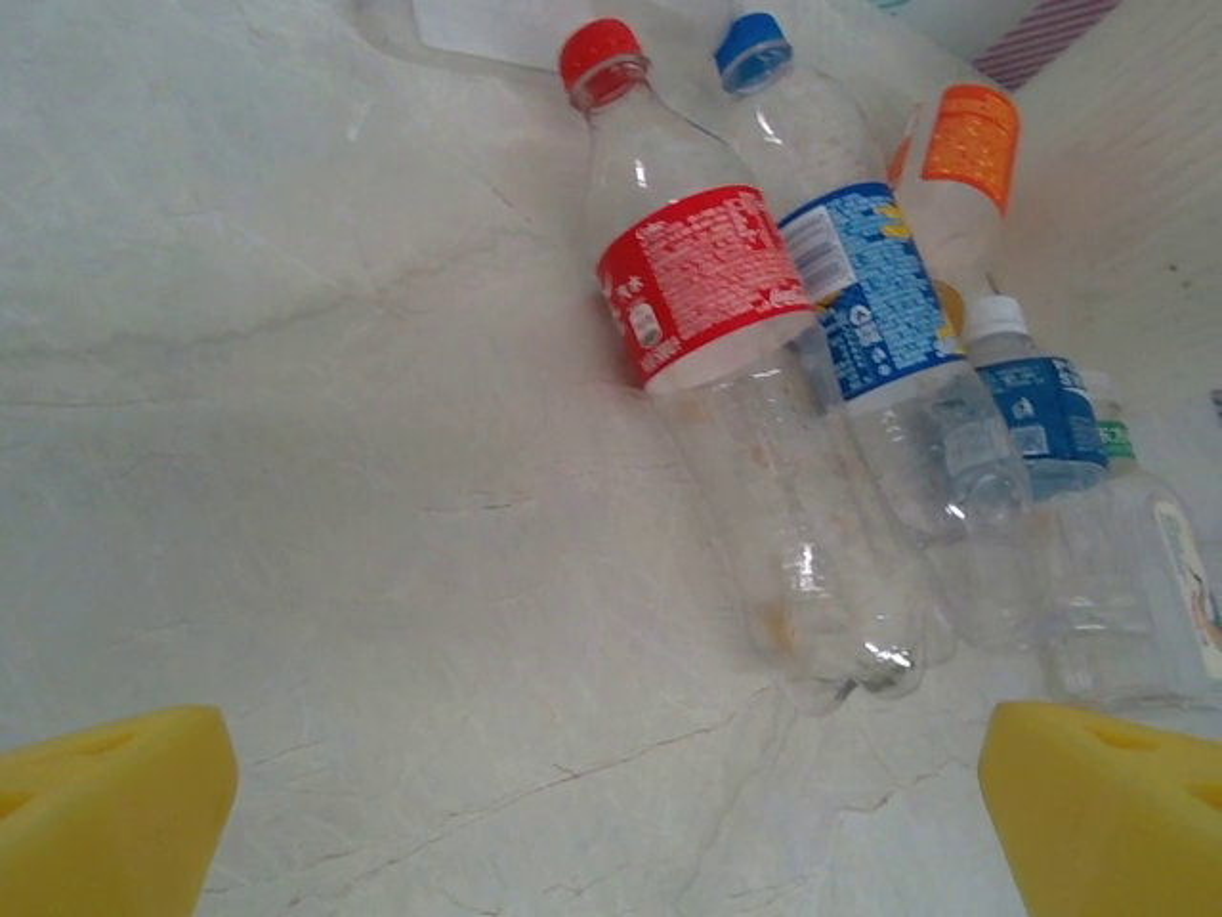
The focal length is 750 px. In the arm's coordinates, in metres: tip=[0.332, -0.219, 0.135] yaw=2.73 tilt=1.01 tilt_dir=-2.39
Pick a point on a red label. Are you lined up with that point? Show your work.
Red label: pixel (701, 272)
Going straight down, the gripper lands at: (350, 777)
Error right in the image ≈ 0.070 m
Error up in the image ≈ 0.141 m
Image right, in the arm's axes = (cos(yaw), sin(yaw)) = (cos(2.73), sin(2.73)) = (-0.916, 0.400)
Image up, in the arm's axes = (-sin(yaw), cos(yaw)) = (-0.400, -0.916)
Move = error right × image right + error up × image up = 0.070 × (-0.916, 0.400) + 0.141 × (-0.400, -0.916) = (-0.121, -0.101) m
Goal = tip + move = (0.332, -0.219) + (-0.121, -0.101) = (0.211, -0.320) m
Distance to move = √((-0.121)² + (-0.101)²) = 0.158 m
Lined up (within 0.02 m)? 0.158 ≥ 0.02, so no
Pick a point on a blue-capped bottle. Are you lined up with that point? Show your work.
Blue-capped bottle: pixel (940, 453)
Going straight down, the gripper lands at: (350, 777)
Error right in the image ≈ 0.180 m
Error up in the image ≈ 0.108 m
Image right, in the arm's axes = (cos(yaw), sin(yaw)) = (cos(2.73), sin(2.73)) = (-0.916, 0.400)
Image up, in the arm's axes = (-sin(yaw), cos(yaw)) = (-0.400, -0.916)
Move = error right × image right + error up × image up = 0.180 × (-0.916, 0.400) + 0.108 × (-0.400, -0.916) = (-0.208, -0.027) m
Goal = tip + move = (0.332, -0.219) + (-0.208, -0.027) = (0.124, -0.246) m
Distance to move = √((-0.208)² + (-0.027)²) = 0.210 m
Lined up (within 0.02 m)? 0.210 ≥ 0.02, so no
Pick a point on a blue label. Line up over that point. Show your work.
Blue label: pixel (850, 237)
Going straight down, the gripper lands at: (350, 777)
Error right in the image ≈ 0.143 m
Error up in the image ≈ 0.186 m
Image right, in the arm's axes = (cos(yaw), sin(yaw)) = (cos(2.73), sin(2.73)) = (-0.916, 0.400)
Image up, in the arm's axes = (-sin(yaw), cos(yaw)) = (-0.400, -0.916)
Move = error right × image right + error up × image up = 0.143 × (-0.916, 0.400) + 0.186 × (-0.400, -0.916) = (-0.205, -0.113) m
Goal = tip + move = (0.332, -0.219) + (-0.205, -0.113) = (0.127, -0.332) m
Distance to move = √((-0.205)² + (-0.113)²) = 0.234 m
Lined up to begin with (within 0.02 m)? 0.234 ≥ 0.02, so no
